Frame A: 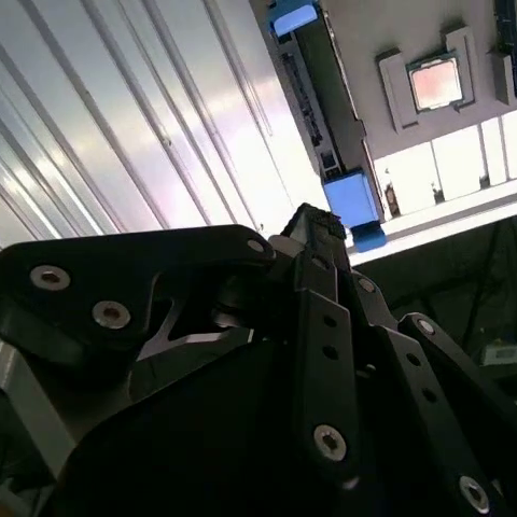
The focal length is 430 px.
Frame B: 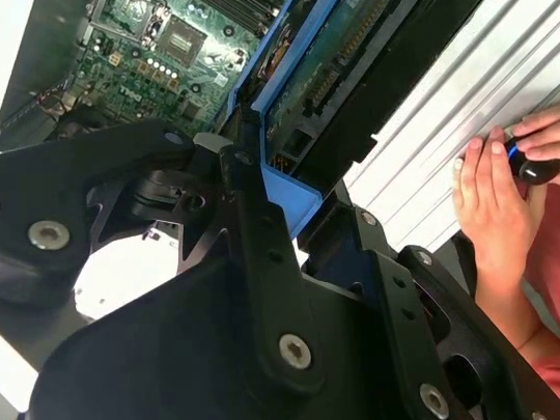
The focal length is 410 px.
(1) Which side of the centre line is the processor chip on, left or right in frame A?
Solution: Right.
